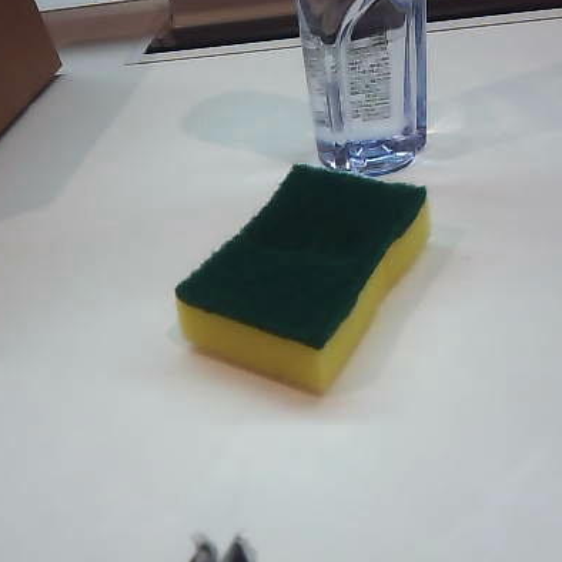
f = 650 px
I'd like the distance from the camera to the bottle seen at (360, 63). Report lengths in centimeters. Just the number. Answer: 31.1
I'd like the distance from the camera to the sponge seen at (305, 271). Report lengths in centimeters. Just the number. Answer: 25.9
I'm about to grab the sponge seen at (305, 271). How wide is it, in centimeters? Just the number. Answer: 7.0
